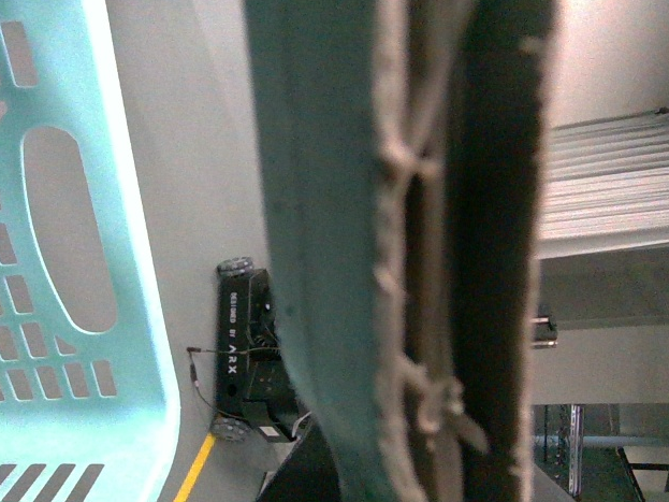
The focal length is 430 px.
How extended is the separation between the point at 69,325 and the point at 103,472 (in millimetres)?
77

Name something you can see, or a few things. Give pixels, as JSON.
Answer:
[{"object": "broad blurred bar", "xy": [419, 264]}]

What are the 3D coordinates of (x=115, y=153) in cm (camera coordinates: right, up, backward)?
(-9.5, 4.2, -18.4)

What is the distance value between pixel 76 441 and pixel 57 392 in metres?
0.029

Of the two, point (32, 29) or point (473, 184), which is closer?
point (473, 184)

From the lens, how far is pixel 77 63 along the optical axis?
17.6 centimetres

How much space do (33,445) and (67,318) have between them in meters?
0.073

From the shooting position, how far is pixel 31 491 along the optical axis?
0.692 feet

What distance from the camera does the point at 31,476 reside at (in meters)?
0.217

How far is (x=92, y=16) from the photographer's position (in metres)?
0.174

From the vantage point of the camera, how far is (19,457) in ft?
0.734

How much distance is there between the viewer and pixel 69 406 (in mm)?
234

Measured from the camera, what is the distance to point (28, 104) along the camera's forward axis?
7.33 inches

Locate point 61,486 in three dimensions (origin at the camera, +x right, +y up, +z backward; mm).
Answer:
(-137, -118, -211)

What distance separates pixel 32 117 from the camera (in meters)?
0.188

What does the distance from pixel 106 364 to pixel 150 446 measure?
1.91 inches

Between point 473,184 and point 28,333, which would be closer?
point 473,184
